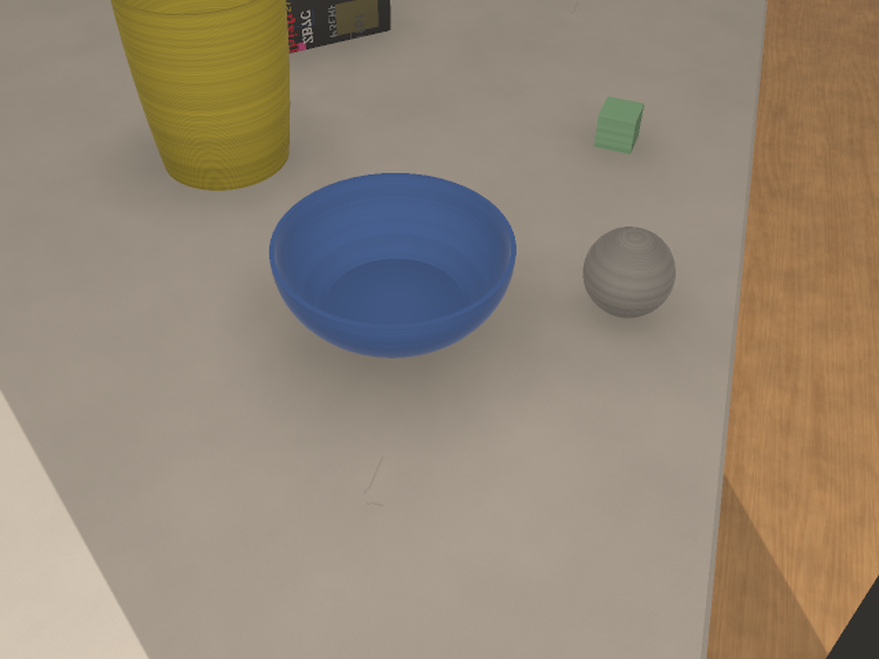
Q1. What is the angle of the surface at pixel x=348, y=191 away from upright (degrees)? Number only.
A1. 6

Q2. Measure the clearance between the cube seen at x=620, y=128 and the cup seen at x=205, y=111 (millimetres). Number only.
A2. 151

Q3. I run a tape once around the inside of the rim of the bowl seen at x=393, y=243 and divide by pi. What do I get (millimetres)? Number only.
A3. 90

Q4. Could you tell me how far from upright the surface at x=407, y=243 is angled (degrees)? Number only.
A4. 46

